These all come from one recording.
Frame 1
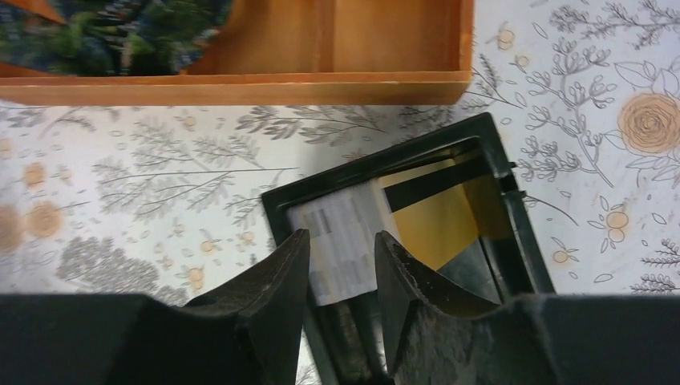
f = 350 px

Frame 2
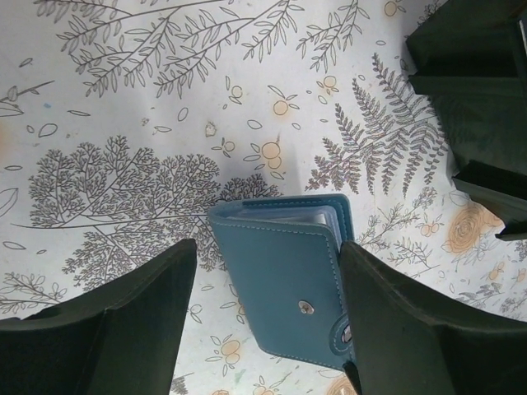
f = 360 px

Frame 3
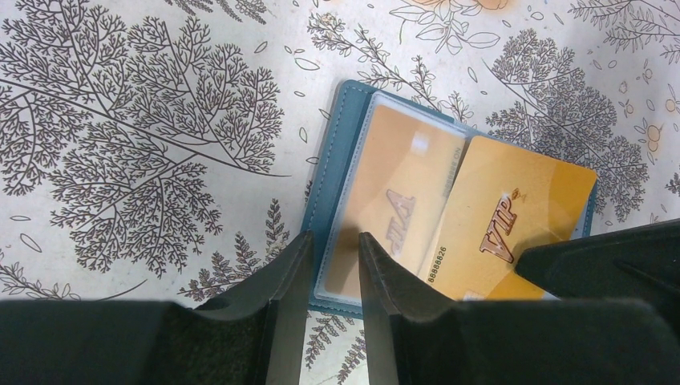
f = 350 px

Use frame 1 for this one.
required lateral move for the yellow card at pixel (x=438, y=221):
right
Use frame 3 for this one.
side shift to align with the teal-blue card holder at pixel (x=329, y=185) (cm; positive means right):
-0.3
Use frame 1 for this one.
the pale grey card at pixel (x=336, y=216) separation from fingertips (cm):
2.6
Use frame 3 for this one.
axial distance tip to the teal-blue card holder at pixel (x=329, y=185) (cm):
2.1
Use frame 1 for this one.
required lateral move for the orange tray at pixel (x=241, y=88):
left
